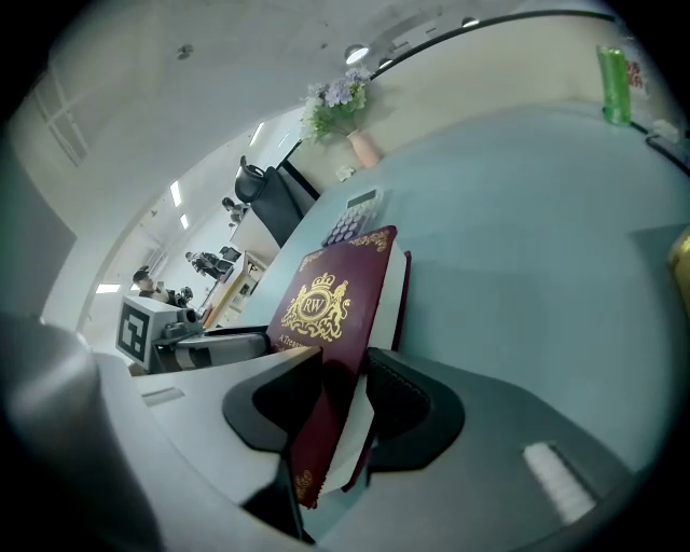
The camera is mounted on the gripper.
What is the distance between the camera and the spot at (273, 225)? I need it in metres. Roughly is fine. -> Around 0.90 metres.
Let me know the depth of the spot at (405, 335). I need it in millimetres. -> Around 127 millimetres.
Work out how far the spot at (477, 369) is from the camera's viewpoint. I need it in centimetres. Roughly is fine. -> Around 8 centimetres.
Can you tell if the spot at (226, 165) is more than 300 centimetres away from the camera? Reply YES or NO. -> YES.
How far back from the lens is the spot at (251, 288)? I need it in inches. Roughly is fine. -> Around 43 inches.
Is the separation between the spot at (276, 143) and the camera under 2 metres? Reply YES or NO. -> NO.
